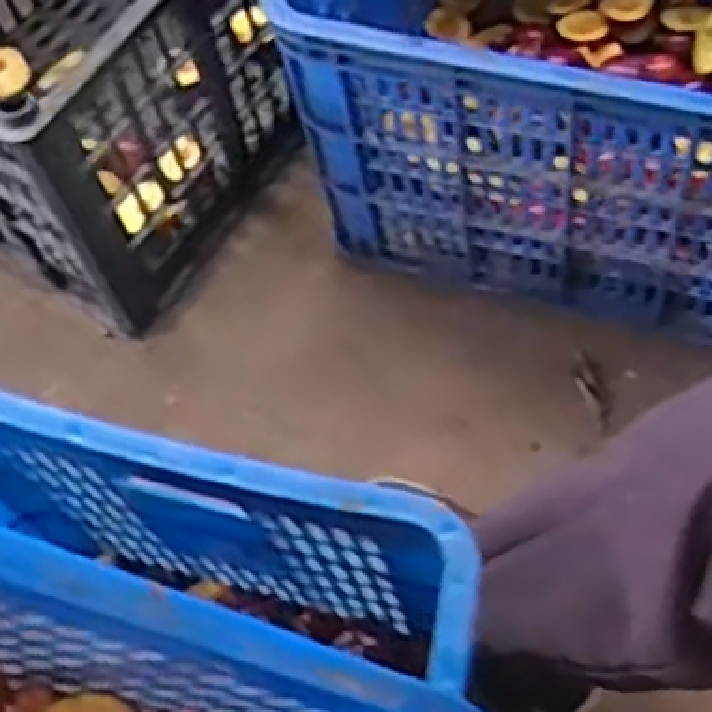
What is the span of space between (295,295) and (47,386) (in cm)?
22.4

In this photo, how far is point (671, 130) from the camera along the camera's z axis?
2.316 ft

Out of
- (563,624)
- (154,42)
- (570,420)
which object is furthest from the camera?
(570,420)

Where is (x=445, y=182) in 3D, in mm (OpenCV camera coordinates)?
(71, -139, 878)

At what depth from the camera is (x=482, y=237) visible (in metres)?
0.930

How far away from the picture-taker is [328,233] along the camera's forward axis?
103.4 cm

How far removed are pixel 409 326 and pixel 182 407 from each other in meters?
0.207

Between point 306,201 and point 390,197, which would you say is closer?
point 390,197

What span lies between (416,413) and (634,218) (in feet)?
0.833

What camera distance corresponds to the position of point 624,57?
981 mm

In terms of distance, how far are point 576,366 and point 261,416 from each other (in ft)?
0.899

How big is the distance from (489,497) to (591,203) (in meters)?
0.255

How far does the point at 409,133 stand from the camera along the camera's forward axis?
830 mm

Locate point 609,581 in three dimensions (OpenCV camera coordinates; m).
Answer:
(0.137, 0.121, 0.598)

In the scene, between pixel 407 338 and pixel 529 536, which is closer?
pixel 529 536

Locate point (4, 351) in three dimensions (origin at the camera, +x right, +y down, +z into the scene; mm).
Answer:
(-297, -6, 981)

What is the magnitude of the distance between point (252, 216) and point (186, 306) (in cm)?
10.6

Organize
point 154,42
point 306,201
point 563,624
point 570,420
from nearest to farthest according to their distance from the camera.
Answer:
point 563,624
point 154,42
point 570,420
point 306,201

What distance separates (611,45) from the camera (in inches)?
39.06

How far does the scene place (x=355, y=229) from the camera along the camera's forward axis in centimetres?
97.5

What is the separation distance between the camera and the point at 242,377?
0.992 m

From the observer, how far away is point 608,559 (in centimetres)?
60.2
